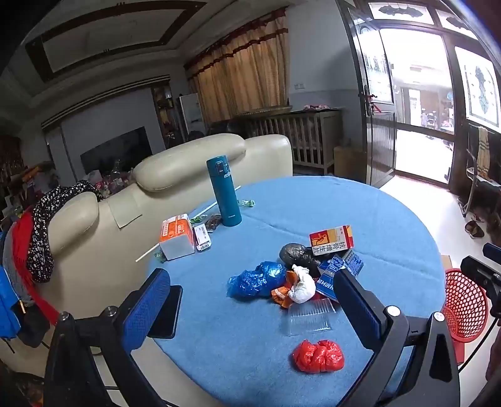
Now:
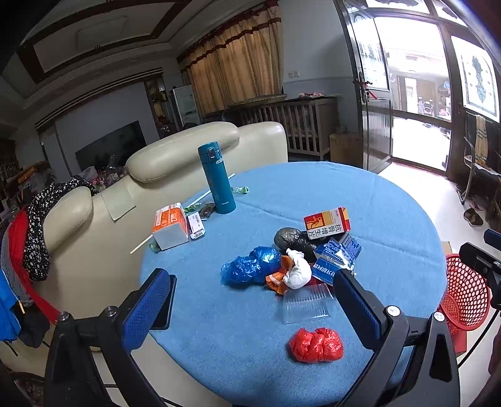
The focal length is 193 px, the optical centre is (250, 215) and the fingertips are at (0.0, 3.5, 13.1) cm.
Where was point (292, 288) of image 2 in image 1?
[297, 302]
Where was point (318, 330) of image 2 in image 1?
[320, 342]
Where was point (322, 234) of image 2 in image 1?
[326, 251]
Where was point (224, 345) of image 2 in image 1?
[229, 355]
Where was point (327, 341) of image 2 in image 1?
[329, 352]
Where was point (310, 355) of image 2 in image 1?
[313, 366]
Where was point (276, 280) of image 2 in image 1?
[281, 294]
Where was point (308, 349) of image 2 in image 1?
[311, 360]
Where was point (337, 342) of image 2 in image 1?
[338, 354]
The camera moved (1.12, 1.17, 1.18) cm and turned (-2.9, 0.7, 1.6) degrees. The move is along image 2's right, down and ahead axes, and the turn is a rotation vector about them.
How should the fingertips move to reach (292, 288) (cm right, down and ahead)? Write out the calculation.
In image 1: (297, 302)
Lens distortion: small
With the camera's turn undone = (297, 302) rotated by (2.9, -0.7, -1.6) degrees = (296, 289)
Disparity in x = 296 - 292 = 4 px, too small to triangulate
Estimated depth ~ 28.7 cm
Right of the camera ~ 6.7 cm
Down from the camera ~ 11.6 cm
Offset = (right, down, depth) - fingertips = (6.7, 11.6, 28.7) - (0.0, 3.5, 13.1) = (6.7, 8.1, 15.6) cm
Is that point where the fingertips would close? no
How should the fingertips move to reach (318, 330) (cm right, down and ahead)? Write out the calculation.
In image 1: (320, 342)
Lens distortion: too large to triangulate
Estimated depth ~ 24.4 cm
Right of the camera ~ 10.5 cm
Down from the camera ~ 17.7 cm
Offset = (right, down, depth) - fingertips = (10.5, 17.7, 24.4) - (0.0, 3.5, 13.1) = (10.5, 14.2, 11.3) cm
Is that point where the fingertips would close? no
